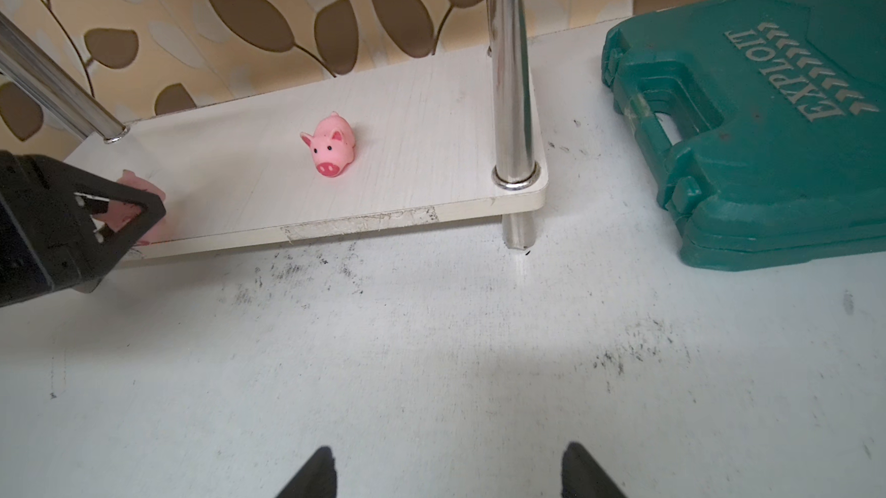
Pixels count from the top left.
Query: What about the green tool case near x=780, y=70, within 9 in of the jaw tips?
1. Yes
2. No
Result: 2.
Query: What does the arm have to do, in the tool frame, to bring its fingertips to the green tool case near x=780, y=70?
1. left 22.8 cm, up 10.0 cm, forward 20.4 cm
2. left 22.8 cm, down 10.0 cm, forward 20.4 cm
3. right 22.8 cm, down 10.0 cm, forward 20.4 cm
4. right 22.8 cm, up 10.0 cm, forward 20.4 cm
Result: 4.
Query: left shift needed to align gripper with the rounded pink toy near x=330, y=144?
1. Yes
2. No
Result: 1.
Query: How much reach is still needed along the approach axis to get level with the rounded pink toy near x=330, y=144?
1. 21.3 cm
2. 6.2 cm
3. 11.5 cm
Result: 1.
